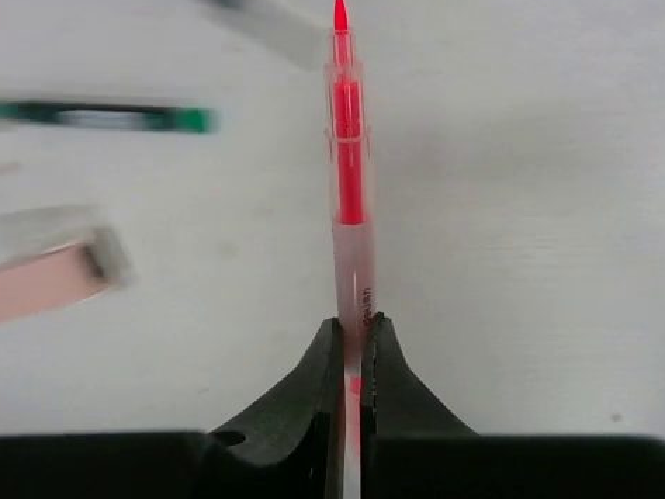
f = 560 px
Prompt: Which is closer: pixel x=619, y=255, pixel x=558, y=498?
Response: Pixel x=558, y=498.

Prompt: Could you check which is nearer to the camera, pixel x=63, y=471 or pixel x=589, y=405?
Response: Pixel x=63, y=471.

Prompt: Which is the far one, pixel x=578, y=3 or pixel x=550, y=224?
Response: Pixel x=550, y=224.

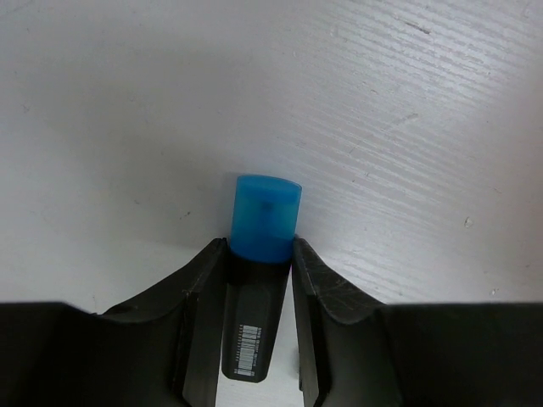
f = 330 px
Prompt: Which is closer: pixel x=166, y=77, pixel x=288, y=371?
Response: Pixel x=166, y=77.

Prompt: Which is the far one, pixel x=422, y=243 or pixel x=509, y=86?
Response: Pixel x=422, y=243.

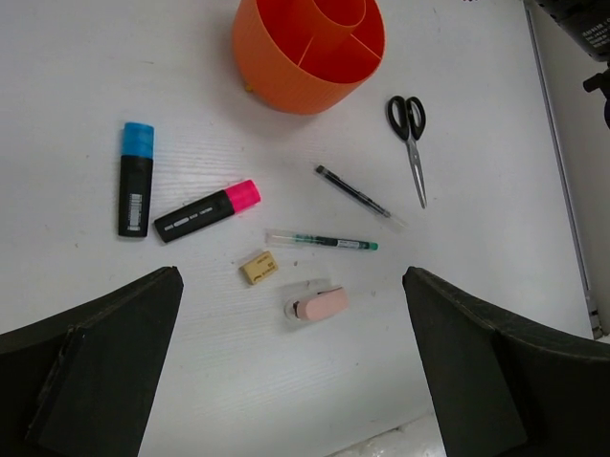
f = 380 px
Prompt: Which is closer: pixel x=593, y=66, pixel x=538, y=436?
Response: Pixel x=538, y=436.

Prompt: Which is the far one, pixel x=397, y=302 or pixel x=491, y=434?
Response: Pixel x=397, y=302.

